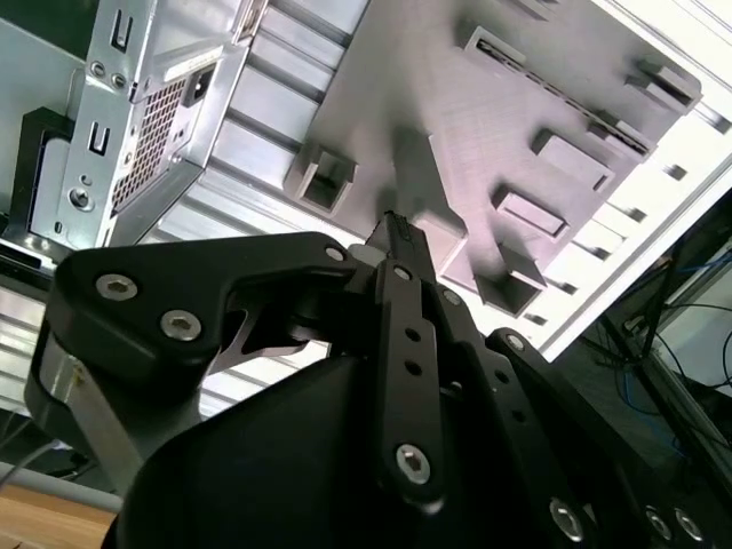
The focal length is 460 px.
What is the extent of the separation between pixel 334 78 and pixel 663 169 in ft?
0.820

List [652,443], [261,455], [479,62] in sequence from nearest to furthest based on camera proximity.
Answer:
1. [261,455]
2. [479,62]
3. [652,443]

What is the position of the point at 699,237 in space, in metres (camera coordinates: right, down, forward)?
(0.840, -0.084, 1.124)

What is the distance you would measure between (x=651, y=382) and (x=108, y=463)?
1.209m

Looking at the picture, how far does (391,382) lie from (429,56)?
0.866 feet

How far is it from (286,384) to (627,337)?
1315 mm

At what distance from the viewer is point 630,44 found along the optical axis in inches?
11.07

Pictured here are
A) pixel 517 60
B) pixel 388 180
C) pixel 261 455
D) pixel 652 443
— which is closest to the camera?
pixel 261 455

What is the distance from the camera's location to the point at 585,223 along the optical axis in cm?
34.9

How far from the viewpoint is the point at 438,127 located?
312 mm

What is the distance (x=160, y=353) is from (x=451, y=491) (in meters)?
0.051

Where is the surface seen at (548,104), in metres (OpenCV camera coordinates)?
(0.123, -0.112, 0.302)

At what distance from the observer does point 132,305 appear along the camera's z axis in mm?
75

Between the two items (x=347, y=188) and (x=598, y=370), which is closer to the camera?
(x=347, y=188)

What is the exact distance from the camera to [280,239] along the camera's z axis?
0.375ft

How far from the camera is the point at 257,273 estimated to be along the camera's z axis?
0.098 meters

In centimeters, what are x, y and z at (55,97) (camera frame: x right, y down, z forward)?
(-11.0, -6.2, 15.9)

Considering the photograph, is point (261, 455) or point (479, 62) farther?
point (479, 62)

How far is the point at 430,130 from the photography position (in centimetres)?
31.4

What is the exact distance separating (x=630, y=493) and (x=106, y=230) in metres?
0.191

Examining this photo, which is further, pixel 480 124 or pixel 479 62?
pixel 480 124

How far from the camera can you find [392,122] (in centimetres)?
31.2

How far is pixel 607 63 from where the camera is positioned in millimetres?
287
